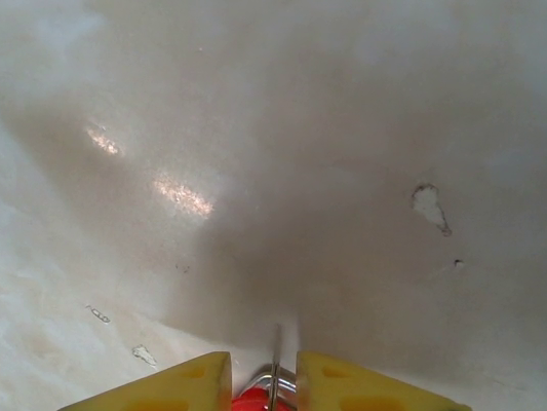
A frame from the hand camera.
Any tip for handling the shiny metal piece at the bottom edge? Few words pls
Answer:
Grip gently, mind the thin tip
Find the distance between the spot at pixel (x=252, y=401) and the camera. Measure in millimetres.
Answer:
104 millimetres
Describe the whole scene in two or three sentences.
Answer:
The camera looks onto a pale, mottled, glossy surface with shadows and a couple of bright reflections. There are a few small chips or marks on it, on both the left and right sides. At the bottom edge, two yellow gripper fingers sit either side of something with shiny metal and red parts.
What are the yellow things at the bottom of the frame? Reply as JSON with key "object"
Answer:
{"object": "gripper fingers"}
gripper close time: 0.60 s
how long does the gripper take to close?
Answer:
The gripper takes 0.60 s to close.
